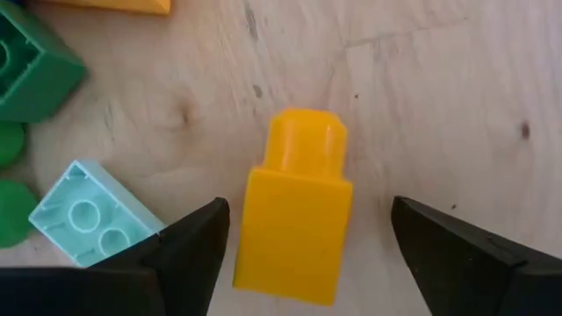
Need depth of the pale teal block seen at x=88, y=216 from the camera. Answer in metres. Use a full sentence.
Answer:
Measured from the camera, the pale teal block seen at x=88, y=216 is 0.115 m away.
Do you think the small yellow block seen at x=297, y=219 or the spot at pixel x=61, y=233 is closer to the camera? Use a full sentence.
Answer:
In the comparison between the small yellow block seen at x=297, y=219 and the spot at pixel x=61, y=233, the closer to the camera is the small yellow block seen at x=297, y=219.
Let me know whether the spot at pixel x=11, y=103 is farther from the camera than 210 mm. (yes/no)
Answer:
No.
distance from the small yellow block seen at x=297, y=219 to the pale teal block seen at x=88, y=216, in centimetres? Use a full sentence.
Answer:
Going straight from the small yellow block seen at x=297, y=219 to the pale teal block seen at x=88, y=216 covers 9.1 cm.
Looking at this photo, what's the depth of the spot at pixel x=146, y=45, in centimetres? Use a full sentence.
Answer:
The range from the camera to the spot at pixel x=146, y=45 is 11.7 cm.
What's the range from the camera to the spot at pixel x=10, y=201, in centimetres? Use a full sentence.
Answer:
Looking through the camera, the spot at pixel x=10, y=201 is about 11.0 cm away.
